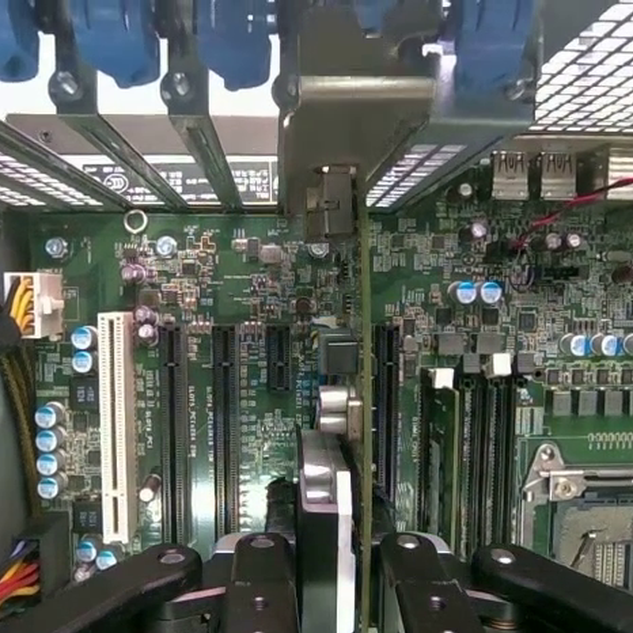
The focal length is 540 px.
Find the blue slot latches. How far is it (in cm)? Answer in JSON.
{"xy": [120, 35], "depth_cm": 8.3}
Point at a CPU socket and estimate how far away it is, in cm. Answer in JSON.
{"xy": [609, 525], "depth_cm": 21.5}
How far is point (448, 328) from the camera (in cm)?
21.0
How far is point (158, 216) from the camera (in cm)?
20.4
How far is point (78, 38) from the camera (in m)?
0.084
